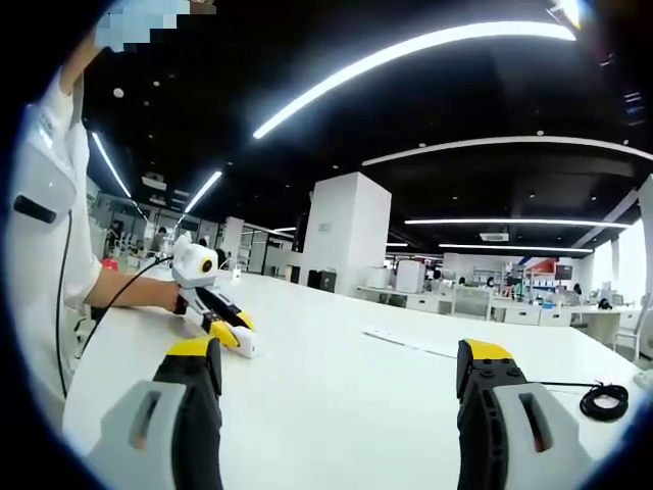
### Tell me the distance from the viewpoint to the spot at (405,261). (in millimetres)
2679

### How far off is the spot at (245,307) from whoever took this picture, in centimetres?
57.5

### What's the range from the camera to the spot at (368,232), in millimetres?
3619

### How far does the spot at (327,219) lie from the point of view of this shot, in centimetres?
370.4

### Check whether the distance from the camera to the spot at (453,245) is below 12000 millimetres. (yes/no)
Yes.

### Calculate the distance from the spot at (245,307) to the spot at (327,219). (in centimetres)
320.1

